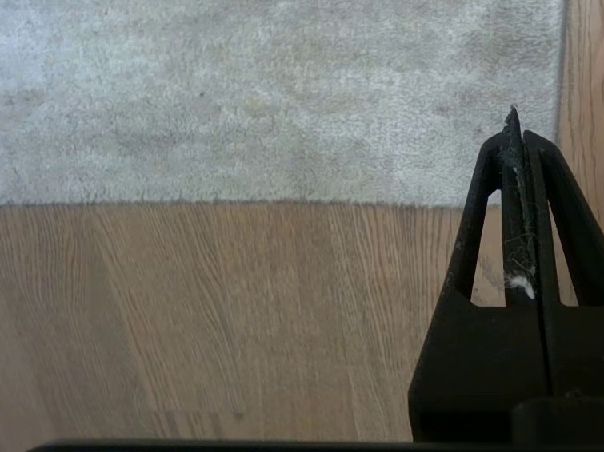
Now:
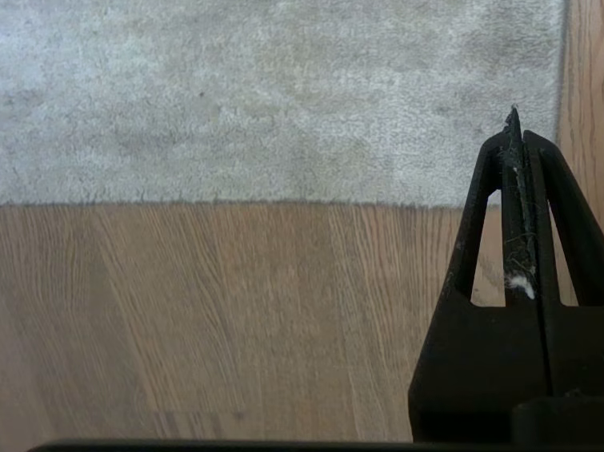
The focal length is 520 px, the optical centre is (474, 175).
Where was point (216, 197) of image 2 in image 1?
[216, 197]
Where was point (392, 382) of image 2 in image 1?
[392, 382]
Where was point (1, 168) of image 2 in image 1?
[1, 168]
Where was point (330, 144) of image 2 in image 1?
[330, 144]
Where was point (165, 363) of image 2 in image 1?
[165, 363]
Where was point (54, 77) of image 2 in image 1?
[54, 77]
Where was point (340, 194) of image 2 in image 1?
[340, 194]
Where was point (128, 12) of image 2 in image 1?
[128, 12]
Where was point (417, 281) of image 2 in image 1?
[417, 281]
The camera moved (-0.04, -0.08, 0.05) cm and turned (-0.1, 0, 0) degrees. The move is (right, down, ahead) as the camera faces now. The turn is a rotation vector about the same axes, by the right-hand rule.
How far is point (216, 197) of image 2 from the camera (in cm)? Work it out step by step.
Match in image 1: (216, 197)
Lens distortion: small
Corrected for the turn = (216, 197) rotated by (0.1, 0, 0) degrees = (216, 196)
Parallax in y = 196 - 197 = -1 px, too small to triangulate
Estimated depth ≈ 52.3 cm
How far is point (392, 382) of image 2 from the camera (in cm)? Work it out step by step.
Match in image 1: (392, 382)
Lens distortion: small
Corrected for the turn = (392, 382) rotated by (0.1, 0, 0) degrees = (392, 381)
Parallax in y = 381 - 382 = -1 px, too small to triangulate
Estimated depth ≈ 60.4 cm
